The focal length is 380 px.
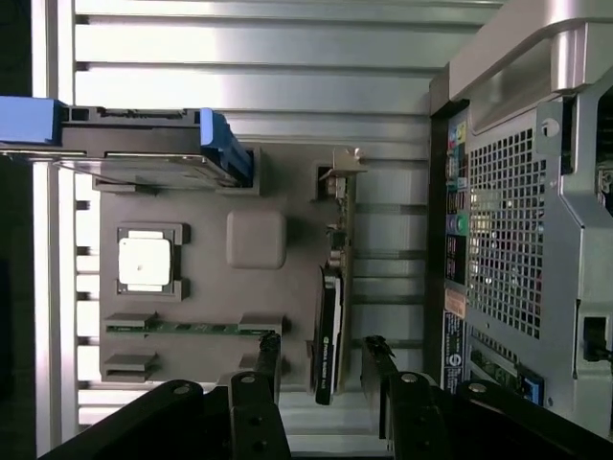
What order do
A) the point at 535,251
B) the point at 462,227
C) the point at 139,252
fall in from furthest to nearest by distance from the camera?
the point at 139,252, the point at 462,227, the point at 535,251

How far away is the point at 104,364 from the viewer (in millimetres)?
301

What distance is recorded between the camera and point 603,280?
16.3 cm

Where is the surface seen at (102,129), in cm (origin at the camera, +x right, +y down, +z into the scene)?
(-9.3, -4.8, 17.1)

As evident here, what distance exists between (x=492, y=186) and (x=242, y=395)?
0.692 ft

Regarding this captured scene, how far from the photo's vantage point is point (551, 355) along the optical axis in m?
0.181

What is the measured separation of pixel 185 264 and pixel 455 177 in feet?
0.766

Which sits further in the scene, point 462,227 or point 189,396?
point 462,227

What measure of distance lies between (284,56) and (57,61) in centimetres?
19.6

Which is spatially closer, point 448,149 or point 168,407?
point 168,407

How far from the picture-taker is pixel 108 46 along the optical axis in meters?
0.322

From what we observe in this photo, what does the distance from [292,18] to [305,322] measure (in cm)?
26.3

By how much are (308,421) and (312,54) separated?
32.4 cm

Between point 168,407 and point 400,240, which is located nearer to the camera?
point 168,407

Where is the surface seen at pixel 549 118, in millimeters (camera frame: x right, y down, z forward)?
(115, -55, 176)

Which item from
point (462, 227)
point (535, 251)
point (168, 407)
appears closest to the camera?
point (168, 407)

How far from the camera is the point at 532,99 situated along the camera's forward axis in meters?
0.203

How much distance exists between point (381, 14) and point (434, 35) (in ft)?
0.161

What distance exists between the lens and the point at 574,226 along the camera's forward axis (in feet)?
0.548

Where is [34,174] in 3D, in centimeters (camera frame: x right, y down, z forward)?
(-23.4, -5.1, 32.2)

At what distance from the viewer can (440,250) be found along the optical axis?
315 millimetres

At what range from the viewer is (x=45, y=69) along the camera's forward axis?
322 millimetres

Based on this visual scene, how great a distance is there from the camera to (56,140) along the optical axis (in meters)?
0.169
